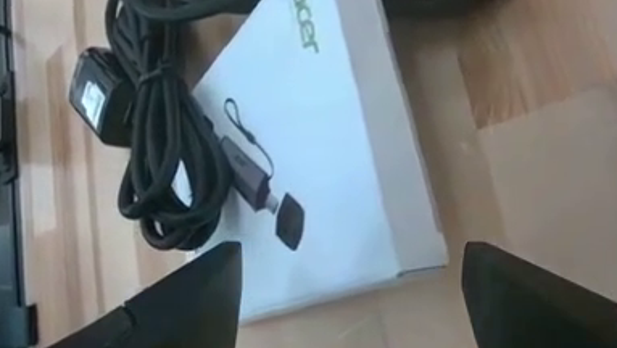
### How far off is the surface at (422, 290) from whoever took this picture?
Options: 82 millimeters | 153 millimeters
153 millimeters

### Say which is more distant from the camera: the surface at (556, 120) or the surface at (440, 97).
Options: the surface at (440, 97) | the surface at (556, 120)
the surface at (440, 97)

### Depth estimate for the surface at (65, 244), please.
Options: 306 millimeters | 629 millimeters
306 millimeters

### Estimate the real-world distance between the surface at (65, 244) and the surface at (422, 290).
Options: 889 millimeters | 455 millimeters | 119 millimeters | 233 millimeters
233 millimeters

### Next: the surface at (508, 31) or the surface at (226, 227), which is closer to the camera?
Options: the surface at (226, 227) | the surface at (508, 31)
the surface at (508, 31)

